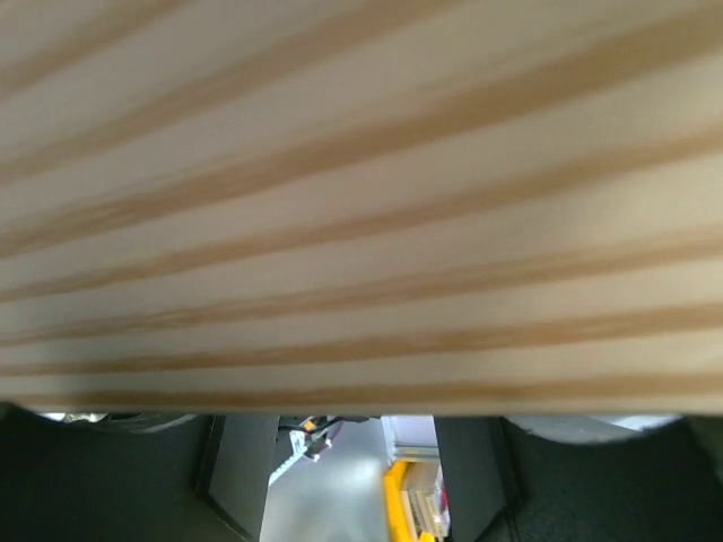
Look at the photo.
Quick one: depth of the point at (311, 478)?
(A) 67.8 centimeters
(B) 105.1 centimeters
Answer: (A) 67.8 centimeters
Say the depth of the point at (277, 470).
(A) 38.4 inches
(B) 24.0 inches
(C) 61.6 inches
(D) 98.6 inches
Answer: (B) 24.0 inches
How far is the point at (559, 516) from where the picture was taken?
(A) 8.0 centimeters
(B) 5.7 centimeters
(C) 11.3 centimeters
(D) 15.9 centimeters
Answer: (B) 5.7 centimeters
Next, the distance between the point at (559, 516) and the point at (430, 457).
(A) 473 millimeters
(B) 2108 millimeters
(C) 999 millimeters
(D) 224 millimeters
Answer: (C) 999 millimeters
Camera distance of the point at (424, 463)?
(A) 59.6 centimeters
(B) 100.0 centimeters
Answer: (B) 100.0 centimeters
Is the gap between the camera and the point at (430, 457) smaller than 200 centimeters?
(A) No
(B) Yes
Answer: (B) Yes
